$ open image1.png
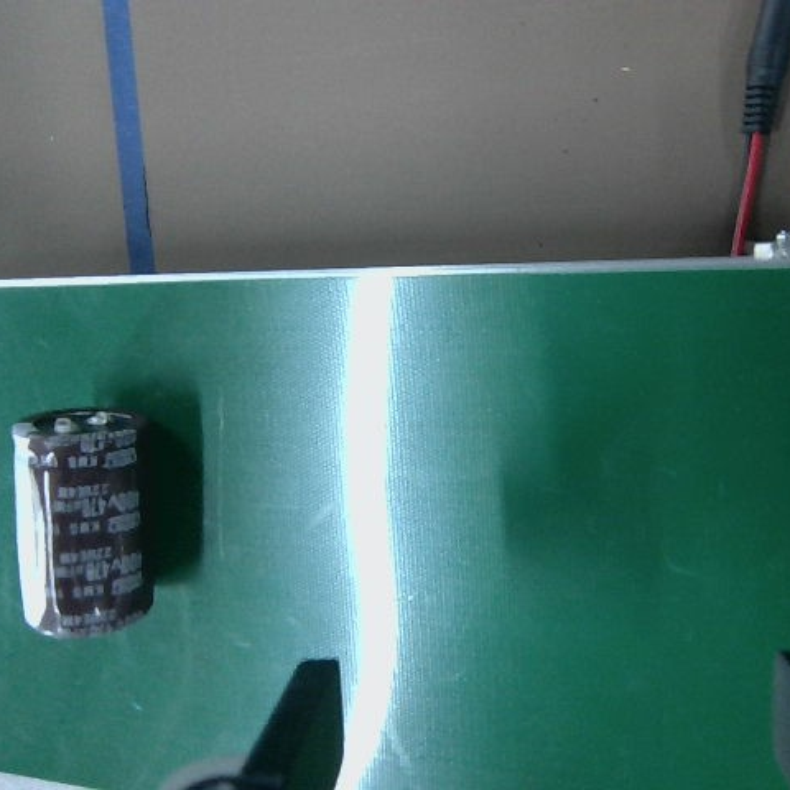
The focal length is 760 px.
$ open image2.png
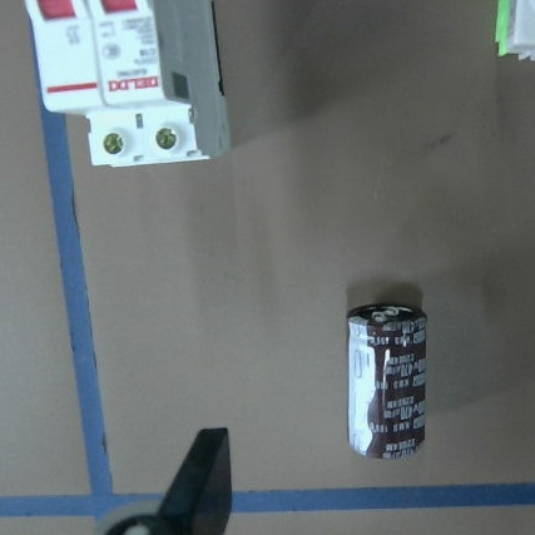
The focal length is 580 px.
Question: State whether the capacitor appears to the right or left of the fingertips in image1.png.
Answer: Left.

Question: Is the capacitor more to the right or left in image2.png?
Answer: Right.

